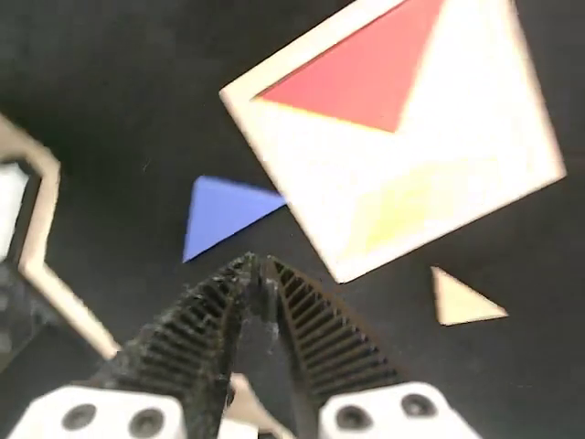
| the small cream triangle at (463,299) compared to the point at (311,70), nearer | The point at (311,70) |
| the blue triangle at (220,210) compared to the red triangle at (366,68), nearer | The red triangle |
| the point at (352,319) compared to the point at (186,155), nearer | The point at (352,319) |
